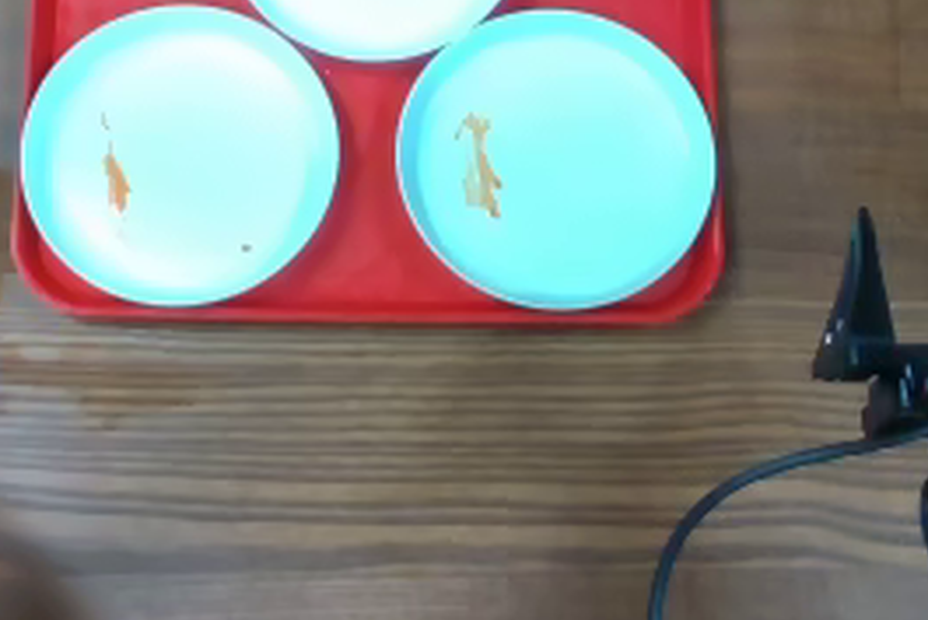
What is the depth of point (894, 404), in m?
0.690
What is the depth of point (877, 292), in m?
0.709
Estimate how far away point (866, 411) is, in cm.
73.4
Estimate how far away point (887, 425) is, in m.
0.720
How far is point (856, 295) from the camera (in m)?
0.708
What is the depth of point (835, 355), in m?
0.710
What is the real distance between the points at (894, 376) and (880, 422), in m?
0.029
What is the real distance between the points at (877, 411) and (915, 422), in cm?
1.7
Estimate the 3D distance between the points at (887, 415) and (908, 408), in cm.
1.4
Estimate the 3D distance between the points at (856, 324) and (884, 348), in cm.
1.6
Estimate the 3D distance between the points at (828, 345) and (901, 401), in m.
0.060
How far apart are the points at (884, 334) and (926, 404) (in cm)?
3.4
